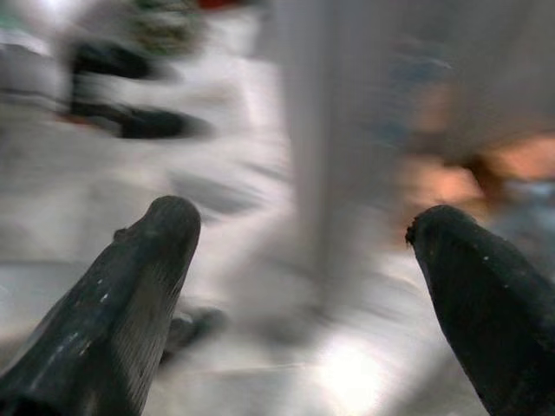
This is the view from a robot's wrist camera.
Of the spot at column 535, row 330 and the spot at column 397, row 375, the camera is farther from the spot at column 397, row 375.
The distance from the spot at column 286, row 305 to the spot at column 397, row 375 is 29.4 cm.
The camera depth at the spot at column 335, row 386 is 77.4 cm.
Seen from the camera, the spot at column 286, row 305 lies further off than the spot at column 161, row 257 by about 80.0 cm.
